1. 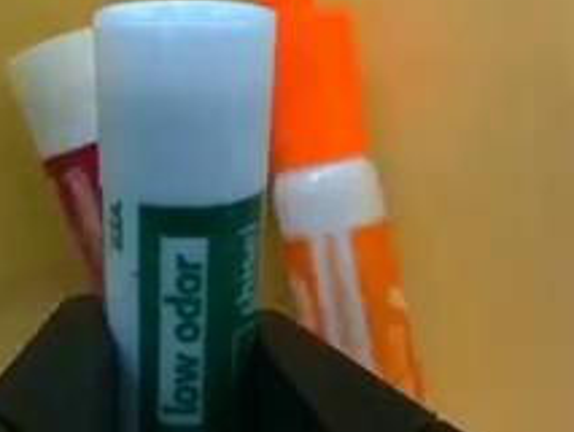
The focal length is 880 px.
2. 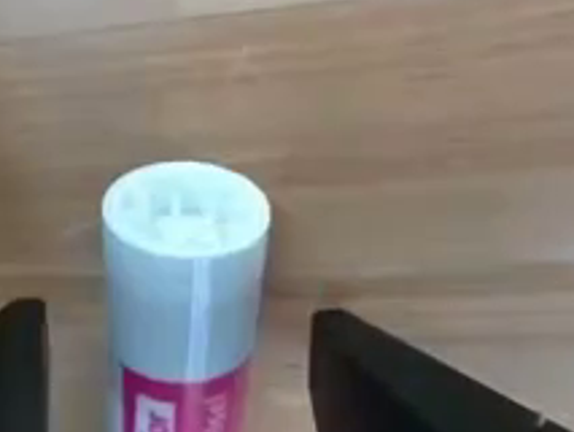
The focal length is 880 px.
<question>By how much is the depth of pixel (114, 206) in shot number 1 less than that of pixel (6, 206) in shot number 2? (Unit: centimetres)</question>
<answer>3.4 cm</answer>
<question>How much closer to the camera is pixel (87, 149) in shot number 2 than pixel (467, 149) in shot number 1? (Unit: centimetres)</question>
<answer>5.5 cm</answer>
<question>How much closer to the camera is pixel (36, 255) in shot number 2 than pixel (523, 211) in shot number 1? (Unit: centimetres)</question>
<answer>4.6 cm</answer>
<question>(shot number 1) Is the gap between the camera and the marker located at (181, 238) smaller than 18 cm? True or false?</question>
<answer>True</answer>
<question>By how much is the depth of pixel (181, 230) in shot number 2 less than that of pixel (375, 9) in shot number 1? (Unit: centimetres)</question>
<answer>6.7 cm</answer>
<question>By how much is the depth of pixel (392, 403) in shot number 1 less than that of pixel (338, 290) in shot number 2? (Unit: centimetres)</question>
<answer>3.1 cm</answer>
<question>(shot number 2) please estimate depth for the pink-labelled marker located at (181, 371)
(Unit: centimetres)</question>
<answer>About 9.7 cm</answer>
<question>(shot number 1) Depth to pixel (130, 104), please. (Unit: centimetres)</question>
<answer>About 8.0 cm</answer>
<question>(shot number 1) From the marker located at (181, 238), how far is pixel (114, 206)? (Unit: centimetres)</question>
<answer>About 0.7 cm</answer>
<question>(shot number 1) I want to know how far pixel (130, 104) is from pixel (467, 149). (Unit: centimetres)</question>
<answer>About 9.6 cm</answer>
